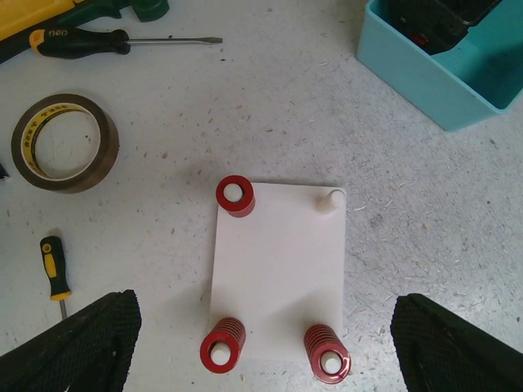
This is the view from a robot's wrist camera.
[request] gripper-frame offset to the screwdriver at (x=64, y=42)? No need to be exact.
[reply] left by 211 mm / up by 78 mm / forward by 286 mm
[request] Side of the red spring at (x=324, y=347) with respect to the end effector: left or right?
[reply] right
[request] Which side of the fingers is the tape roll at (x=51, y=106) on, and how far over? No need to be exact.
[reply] left by 222 mm
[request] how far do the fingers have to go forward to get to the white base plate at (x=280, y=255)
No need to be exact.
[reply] about 176 mm
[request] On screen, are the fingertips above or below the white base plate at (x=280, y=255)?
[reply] below
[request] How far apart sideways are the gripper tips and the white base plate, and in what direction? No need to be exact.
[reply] right by 10 mm
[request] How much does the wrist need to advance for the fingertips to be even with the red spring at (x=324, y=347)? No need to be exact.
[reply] about 91 mm
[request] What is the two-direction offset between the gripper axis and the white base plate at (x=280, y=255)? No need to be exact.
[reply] right by 10 mm / down by 104 mm
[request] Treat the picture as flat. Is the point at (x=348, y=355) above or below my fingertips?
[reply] below
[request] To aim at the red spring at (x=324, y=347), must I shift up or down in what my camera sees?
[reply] down
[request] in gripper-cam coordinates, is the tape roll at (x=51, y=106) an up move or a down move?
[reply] up
